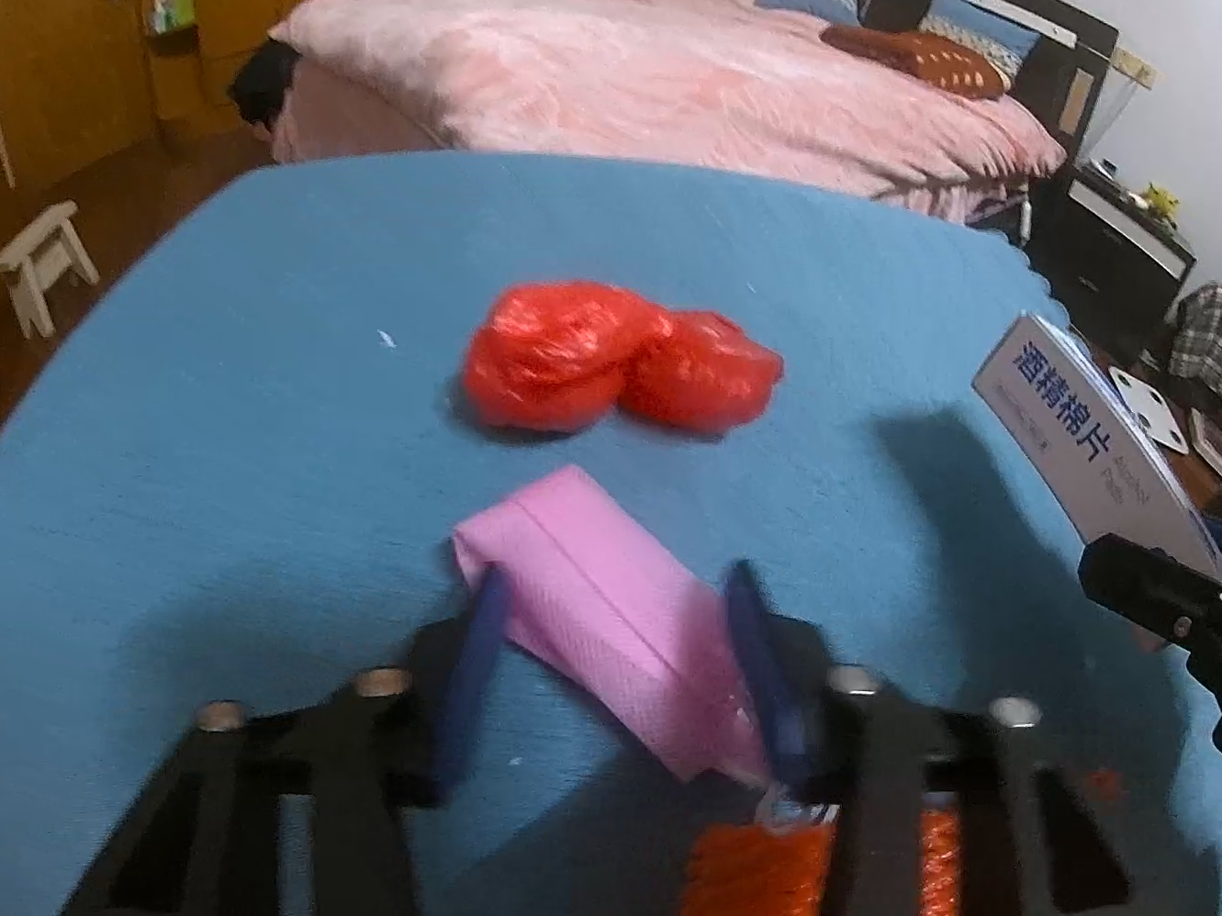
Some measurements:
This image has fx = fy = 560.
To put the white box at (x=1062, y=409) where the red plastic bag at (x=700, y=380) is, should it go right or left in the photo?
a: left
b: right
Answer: a: left
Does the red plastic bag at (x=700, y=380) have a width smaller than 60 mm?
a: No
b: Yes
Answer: b: Yes
